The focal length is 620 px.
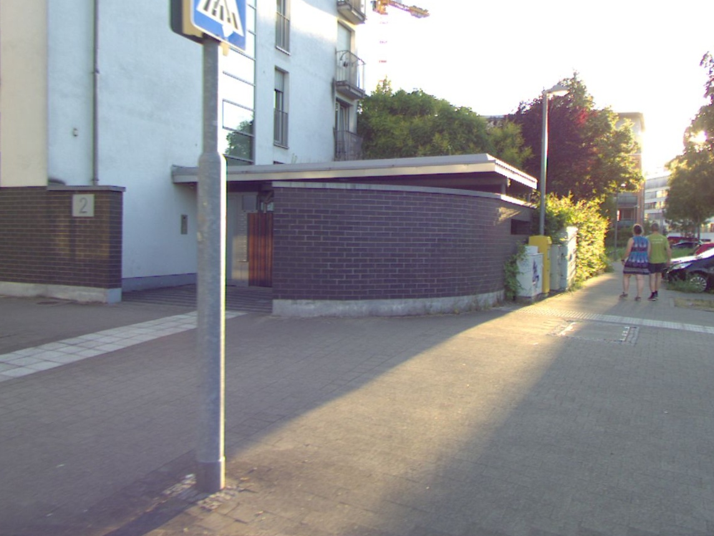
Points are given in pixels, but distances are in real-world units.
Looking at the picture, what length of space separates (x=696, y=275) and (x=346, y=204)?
40.6 feet

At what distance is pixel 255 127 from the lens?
1722 cm

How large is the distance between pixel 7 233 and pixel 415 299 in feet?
25.4

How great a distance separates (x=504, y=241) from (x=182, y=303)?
599 centimetres

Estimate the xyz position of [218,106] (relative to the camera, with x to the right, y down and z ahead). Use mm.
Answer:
(-823, -926, 3636)

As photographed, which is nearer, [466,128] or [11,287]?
[11,287]

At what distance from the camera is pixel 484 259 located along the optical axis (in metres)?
10.8

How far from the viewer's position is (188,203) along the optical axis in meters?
14.6

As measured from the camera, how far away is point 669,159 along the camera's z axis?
3673 centimetres

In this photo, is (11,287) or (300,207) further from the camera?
(11,287)

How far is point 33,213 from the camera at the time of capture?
11069 millimetres

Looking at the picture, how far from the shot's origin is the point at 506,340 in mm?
7896

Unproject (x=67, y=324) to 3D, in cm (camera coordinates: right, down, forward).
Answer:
(-391, 74, 819)

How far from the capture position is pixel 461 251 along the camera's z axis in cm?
1037

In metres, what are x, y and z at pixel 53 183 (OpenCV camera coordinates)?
(-5.45, -1.46, 10.84)

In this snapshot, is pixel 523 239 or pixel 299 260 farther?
pixel 523 239

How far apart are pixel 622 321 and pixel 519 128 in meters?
14.9

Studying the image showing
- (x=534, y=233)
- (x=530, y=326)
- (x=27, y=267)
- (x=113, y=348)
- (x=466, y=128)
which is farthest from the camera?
(x=466, y=128)

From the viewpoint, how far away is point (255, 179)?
1384 centimetres

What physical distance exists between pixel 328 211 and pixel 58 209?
16.7 feet

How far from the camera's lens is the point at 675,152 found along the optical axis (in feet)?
121

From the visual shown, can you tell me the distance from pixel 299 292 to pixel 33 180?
560cm

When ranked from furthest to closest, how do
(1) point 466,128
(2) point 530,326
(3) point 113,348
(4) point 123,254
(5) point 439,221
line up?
(1) point 466,128 → (4) point 123,254 → (5) point 439,221 → (2) point 530,326 → (3) point 113,348
